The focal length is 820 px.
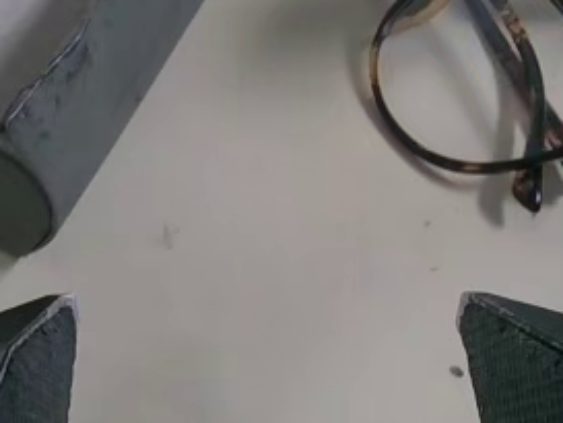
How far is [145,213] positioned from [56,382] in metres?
0.084

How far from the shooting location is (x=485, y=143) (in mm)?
219

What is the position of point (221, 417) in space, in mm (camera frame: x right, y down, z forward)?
(-11, 39, 151)

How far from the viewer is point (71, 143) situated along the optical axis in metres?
0.137

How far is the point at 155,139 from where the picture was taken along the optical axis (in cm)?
18.6

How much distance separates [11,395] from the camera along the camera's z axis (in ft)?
0.240

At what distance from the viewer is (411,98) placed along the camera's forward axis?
0.220m

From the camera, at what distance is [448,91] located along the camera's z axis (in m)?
0.225

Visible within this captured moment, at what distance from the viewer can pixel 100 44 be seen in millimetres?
142

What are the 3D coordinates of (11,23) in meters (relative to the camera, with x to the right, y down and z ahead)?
(-0.060, -0.042, 0.177)

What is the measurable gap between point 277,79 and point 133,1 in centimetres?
6.3

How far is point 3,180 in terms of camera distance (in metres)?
0.132

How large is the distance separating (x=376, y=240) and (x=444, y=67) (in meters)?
0.063

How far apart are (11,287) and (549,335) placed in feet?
0.344

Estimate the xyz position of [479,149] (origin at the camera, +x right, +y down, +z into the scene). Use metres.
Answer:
(0.050, -0.016, 0.217)

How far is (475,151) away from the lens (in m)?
0.216
